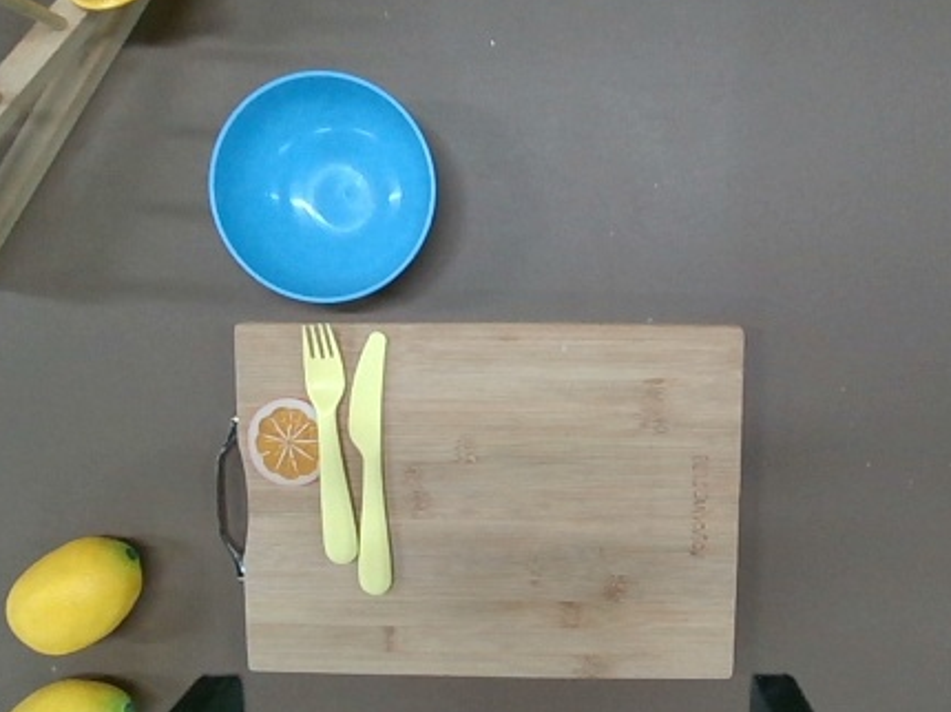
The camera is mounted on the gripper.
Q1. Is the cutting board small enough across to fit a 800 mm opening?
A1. Yes.

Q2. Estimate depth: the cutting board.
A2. It's 560 mm away.

